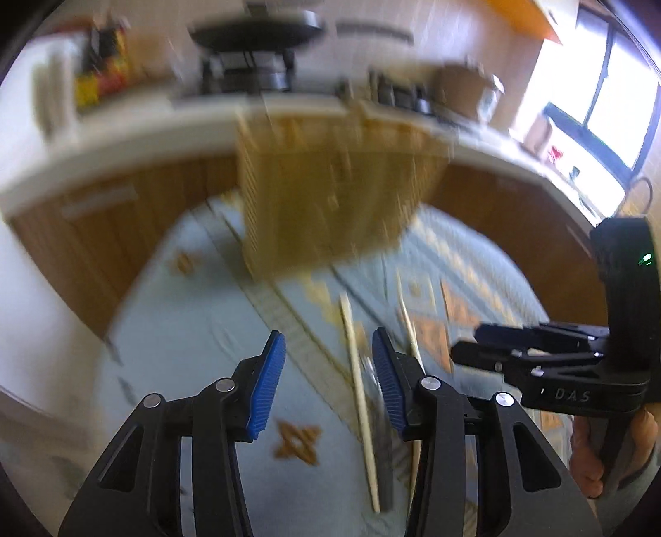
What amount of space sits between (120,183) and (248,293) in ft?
0.85

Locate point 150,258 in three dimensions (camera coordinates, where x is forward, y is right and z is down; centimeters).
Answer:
(37.2, -32.1, -2.8)

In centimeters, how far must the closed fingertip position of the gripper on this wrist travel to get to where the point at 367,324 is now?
11.5

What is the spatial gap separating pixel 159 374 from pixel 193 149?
0.27m

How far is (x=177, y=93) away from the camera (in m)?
0.32

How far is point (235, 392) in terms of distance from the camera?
0.244 ft

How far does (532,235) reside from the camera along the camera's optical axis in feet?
2.56

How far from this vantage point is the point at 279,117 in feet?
0.58

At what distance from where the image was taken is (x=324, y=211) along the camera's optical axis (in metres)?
0.20

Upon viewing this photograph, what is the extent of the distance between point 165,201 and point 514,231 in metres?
1.16

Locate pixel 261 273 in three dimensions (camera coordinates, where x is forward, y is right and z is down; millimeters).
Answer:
(235, -65, -1)

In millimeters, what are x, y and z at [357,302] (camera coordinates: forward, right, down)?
(252, 28, 28)

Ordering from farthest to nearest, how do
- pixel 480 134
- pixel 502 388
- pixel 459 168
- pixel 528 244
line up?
1. pixel 528 244
2. pixel 480 134
3. pixel 459 168
4. pixel 502 388

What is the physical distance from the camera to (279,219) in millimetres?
187

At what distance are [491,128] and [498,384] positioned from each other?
1.32 meters

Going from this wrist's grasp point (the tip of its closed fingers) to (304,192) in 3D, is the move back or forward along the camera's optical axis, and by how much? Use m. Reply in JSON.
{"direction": "forward", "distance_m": 0.044}

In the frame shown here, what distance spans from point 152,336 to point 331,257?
0.19 metres

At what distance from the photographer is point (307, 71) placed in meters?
0.67

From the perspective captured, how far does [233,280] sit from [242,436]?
192 mm

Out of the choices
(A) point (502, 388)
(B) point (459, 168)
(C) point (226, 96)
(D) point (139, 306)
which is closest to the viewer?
(D) point (139, 306)

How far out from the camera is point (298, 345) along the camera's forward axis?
0.21 meters

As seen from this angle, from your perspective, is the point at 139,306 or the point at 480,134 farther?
the point at 480,134

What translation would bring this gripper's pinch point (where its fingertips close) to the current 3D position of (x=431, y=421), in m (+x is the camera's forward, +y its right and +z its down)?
(-0.066, 0.031, 0.010)

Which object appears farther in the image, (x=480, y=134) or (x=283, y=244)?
(x=480, y=134)

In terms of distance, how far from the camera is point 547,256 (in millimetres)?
745

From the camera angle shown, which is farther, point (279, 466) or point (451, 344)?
point (451, 344)

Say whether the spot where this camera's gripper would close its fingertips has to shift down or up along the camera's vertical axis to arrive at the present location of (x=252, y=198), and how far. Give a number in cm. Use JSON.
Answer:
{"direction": "up", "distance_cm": 8.9}
